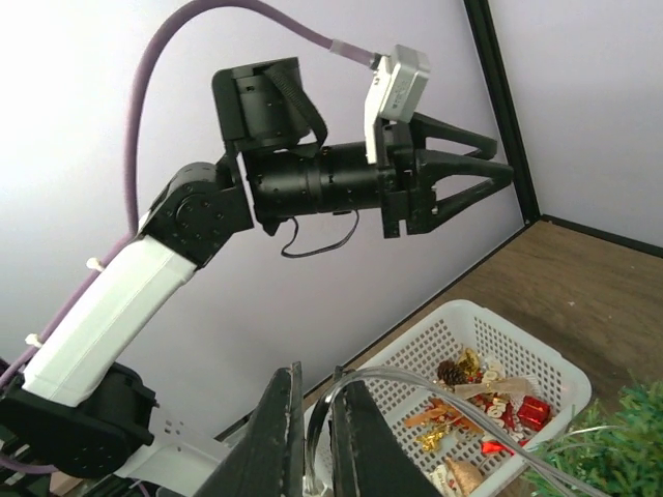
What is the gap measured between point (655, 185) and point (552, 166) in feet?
0.65

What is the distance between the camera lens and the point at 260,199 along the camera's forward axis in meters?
0.33

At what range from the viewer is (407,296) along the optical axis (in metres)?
0.93

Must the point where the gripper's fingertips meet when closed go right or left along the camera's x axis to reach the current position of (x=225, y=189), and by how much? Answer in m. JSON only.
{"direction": "left", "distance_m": 0.080}

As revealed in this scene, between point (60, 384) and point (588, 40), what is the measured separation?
0.82m

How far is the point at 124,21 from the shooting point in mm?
555

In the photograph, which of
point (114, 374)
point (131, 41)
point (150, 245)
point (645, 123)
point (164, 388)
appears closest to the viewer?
point (150, 245)

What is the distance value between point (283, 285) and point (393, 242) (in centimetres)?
25.1

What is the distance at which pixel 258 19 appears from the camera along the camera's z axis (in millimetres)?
621

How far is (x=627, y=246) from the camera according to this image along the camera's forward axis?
76.2 centimetres

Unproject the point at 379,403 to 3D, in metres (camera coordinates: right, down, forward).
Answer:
(0.009, 0.028, 0.073)

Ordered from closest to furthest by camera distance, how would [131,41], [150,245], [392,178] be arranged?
[392,178]
[150,245]
[131,41]

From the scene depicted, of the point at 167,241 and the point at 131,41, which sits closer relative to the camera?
the point at 167,241

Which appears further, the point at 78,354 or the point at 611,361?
the point at 611,361

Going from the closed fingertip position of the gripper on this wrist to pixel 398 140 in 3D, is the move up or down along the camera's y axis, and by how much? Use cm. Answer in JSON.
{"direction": "up", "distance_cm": 11.7}

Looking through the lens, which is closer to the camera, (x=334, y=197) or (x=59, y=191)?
(x=334, y=197)

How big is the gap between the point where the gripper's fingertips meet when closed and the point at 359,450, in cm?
3.1

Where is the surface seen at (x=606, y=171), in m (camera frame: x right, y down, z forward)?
(0.508, -0.142, 0.734)

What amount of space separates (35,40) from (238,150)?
0.43m

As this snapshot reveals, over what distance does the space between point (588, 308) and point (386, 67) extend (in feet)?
2.02

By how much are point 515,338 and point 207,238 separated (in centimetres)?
47.1

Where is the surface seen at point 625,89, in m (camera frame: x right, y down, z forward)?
(0.456, -0.245, 0.617)

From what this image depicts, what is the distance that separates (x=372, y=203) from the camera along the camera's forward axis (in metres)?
0.33

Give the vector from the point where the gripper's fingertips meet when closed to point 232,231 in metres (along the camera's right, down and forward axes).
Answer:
(-0.078, -0.048, 0.225)

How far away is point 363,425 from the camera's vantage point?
0.07 m

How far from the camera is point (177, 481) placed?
0.43 metres

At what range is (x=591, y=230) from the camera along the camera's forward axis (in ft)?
2.74
